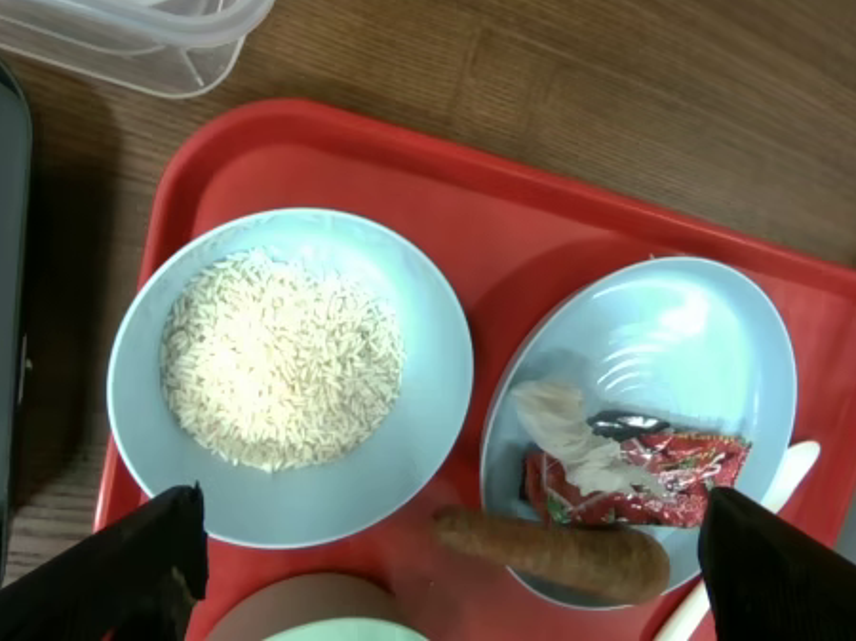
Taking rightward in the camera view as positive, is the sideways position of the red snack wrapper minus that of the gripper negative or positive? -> positive
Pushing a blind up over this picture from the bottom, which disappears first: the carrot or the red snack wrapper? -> the carrot
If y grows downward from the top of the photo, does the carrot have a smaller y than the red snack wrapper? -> no
